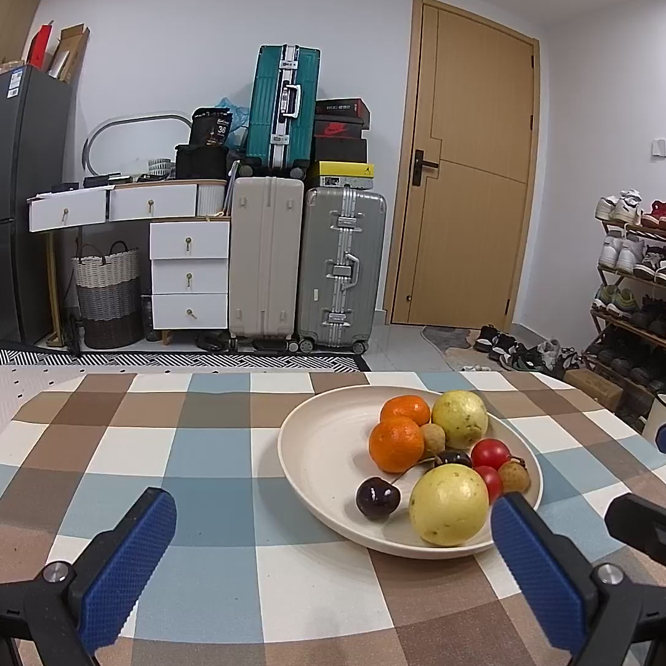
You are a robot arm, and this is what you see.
Prompt: To place a cup beside the dark cherry at column 379, row 497 on the side away from the red fruit at column 492, row 452, should it go right or left of the dark cherry at column 379, row 497 in the image?
Response: left

Prompt: If you average the pixel positions of the dark cherry at column 379, row 497 and the red fruit at column 492, row 452, is the result to the right or left of the dark cherry at column 379, row 497?
Response: right

